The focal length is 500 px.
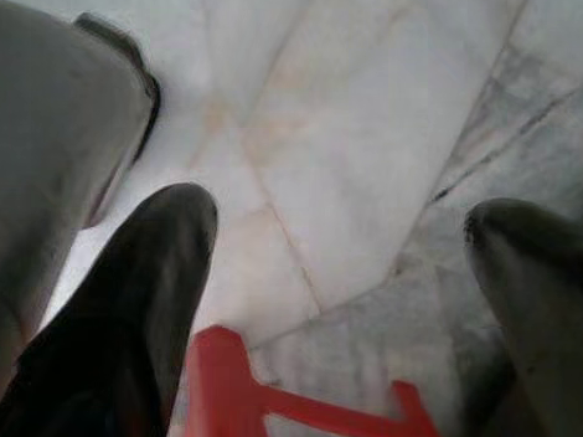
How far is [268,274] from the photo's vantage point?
0.65 meters

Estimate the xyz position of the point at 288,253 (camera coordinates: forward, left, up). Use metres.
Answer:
(0.641, 0.004, -0.046)

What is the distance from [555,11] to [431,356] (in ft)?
1.56

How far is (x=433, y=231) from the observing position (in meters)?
0.66

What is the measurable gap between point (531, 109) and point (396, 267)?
10.19 inches

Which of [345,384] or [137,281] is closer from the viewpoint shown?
[137,281]

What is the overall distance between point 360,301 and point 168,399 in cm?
62.8

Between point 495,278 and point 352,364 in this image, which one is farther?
point 352,364

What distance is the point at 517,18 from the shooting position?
0.59m

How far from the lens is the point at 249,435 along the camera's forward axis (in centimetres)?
47.4

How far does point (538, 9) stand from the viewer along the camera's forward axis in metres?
0.59

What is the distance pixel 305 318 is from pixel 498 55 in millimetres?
405

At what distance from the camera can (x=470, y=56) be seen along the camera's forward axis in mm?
597

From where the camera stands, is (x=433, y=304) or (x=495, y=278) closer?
(x=495, y=278)

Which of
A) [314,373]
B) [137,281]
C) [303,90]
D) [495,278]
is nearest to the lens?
[137,281]

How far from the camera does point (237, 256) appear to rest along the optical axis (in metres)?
0.63

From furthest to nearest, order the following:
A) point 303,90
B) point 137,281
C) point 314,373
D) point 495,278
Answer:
1. point 314,373
2. point 303,90
3. point 495,278
4. point 137,281

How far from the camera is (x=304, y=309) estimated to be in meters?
0.67

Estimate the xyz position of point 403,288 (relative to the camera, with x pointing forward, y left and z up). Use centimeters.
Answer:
(68.6, -15.3, -9.6)

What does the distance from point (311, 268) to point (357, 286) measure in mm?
71

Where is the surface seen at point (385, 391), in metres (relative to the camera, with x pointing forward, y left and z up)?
(0.734, -0.137, -0.254)

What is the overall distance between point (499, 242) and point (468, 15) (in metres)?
0.57

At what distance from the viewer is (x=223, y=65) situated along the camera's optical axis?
0.55 m
